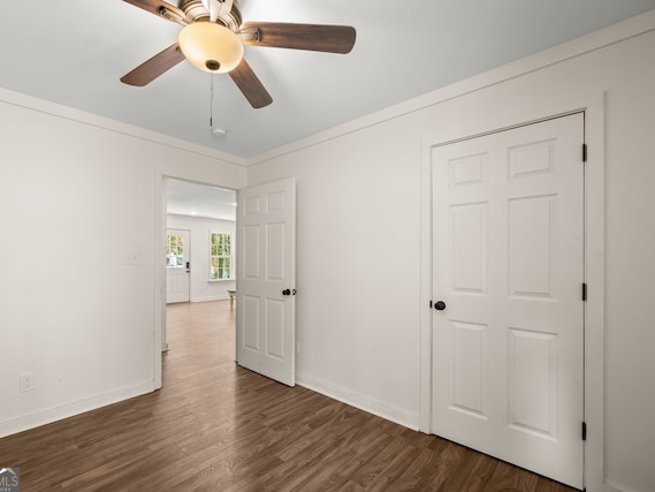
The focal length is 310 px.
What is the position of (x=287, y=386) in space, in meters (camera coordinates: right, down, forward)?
(-0.43, 1.46, 3.23)

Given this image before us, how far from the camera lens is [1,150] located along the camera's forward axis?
7.44 feet

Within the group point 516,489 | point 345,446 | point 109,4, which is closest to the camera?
point 109,4

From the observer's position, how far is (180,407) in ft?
8.90

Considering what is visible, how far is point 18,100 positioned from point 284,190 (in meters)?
2.26

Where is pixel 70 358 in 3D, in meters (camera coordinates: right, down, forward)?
(-2.19, 0.96, 2.56)

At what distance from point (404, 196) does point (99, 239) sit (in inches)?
108

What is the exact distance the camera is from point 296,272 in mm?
3388

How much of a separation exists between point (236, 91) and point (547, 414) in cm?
300

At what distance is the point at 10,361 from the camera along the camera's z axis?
2.28m

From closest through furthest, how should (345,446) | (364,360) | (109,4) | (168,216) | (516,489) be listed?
(109,4) → (516,489) → (345,446) → (364,360) → (168,216)

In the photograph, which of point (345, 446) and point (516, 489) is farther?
point (345, 446)

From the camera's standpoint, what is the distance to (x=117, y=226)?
2.86 metres

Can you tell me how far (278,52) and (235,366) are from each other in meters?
3.34

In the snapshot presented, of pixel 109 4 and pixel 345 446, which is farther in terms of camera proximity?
pixel 345 446

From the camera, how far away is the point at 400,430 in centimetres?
245

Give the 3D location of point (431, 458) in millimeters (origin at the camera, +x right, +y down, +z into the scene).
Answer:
(686, 1414, 2113)

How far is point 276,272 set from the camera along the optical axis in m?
3.40

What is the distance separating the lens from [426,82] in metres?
2.31

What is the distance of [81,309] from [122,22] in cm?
228

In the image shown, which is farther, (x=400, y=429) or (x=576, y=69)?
(x=400, y=429)

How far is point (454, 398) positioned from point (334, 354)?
1124 mm

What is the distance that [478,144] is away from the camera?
224cm
